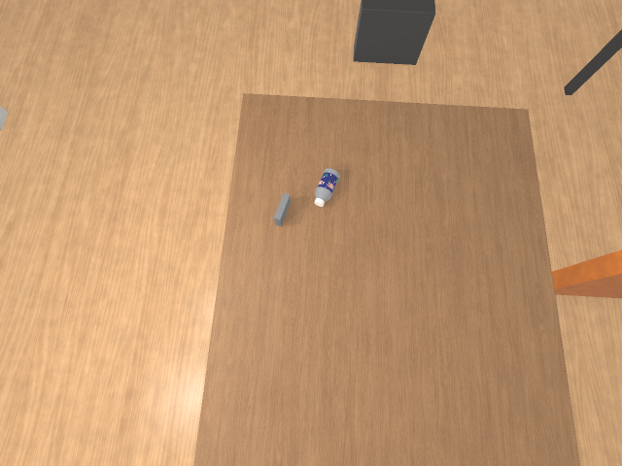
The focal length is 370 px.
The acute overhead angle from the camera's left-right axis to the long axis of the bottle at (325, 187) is 68°.
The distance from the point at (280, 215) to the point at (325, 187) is 16.4 cm.
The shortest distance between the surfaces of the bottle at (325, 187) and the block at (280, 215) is 7.5 cm.
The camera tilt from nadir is 18°.
